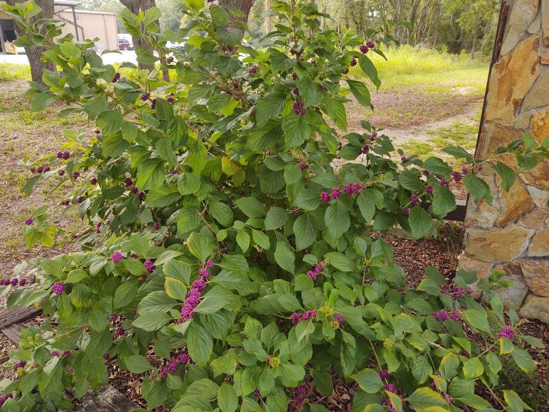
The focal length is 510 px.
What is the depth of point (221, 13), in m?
1.447
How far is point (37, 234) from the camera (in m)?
1.596
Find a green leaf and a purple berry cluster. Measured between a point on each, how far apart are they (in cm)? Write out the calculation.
Green leaf: at (199, 344), depth ≈ 128.5 cm
Purple berry cluster: at (196, 292), depth ≈ 129.1 cm
Difference in the image plane ≈ 13.1 cm
Depth difference = 129.1 - 128.5 = 0.6 cm
Distance = sqrt(difference in the image plane^2 + depth difference^2) = sqrt(13.1^2 + 0.6^2) = 13.1 cm
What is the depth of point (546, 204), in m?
1.892
